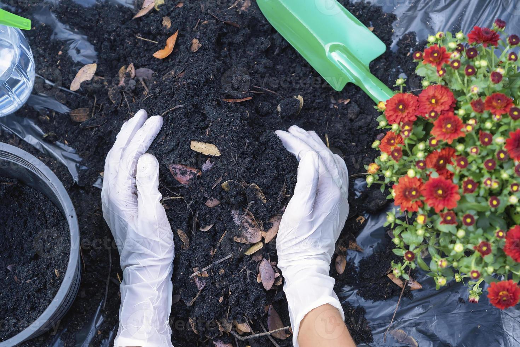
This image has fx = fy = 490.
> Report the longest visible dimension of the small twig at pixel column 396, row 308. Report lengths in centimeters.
10.5 cm
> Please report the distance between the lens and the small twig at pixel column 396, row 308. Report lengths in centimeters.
66.9 cm
